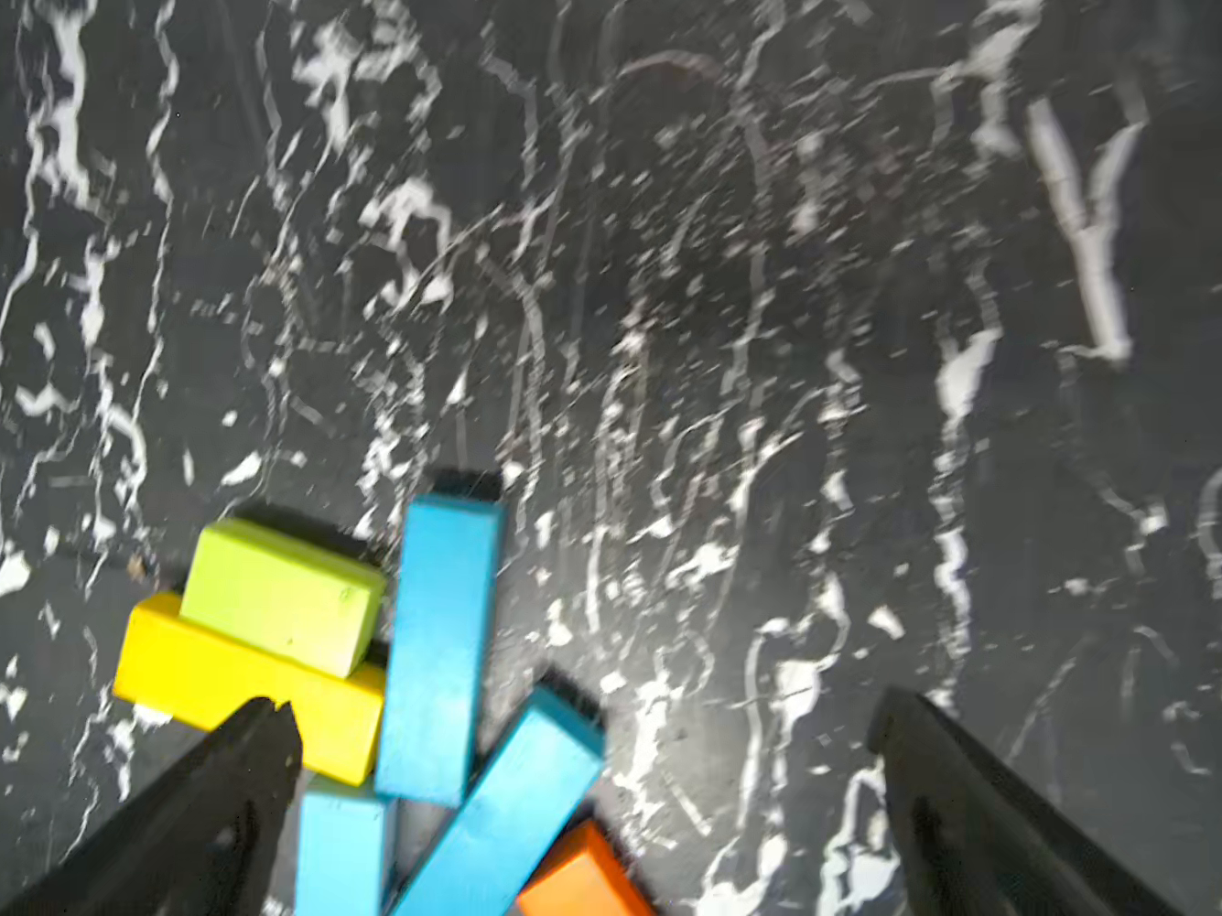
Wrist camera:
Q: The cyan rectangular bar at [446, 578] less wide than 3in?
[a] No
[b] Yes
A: b
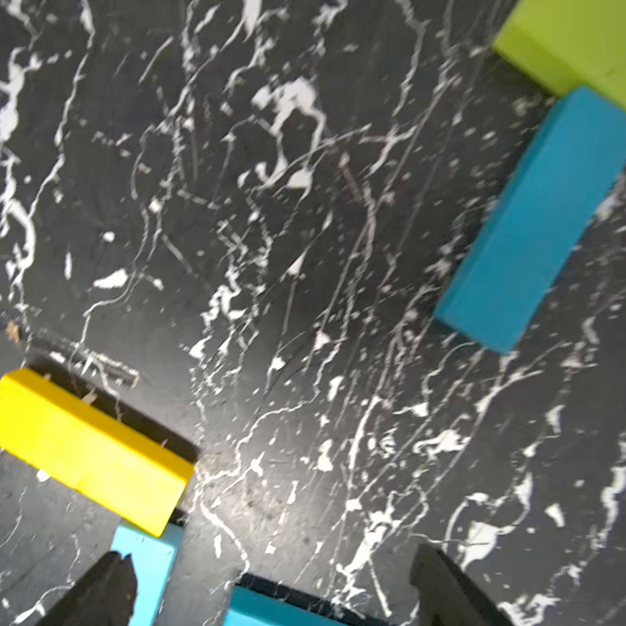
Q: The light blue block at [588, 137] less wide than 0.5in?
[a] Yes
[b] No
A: b
